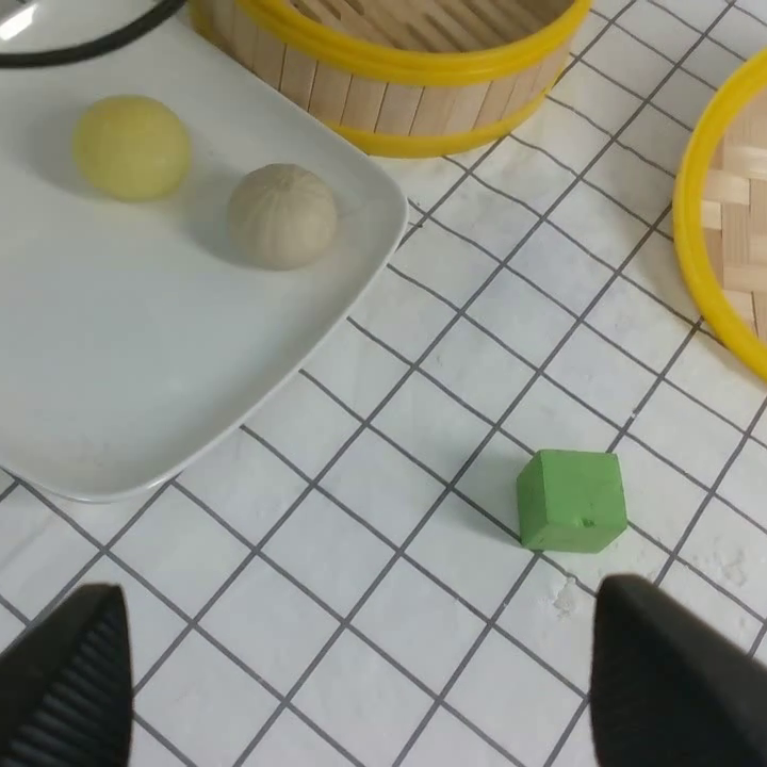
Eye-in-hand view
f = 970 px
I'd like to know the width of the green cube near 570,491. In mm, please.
43

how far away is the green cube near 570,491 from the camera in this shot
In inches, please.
15.5

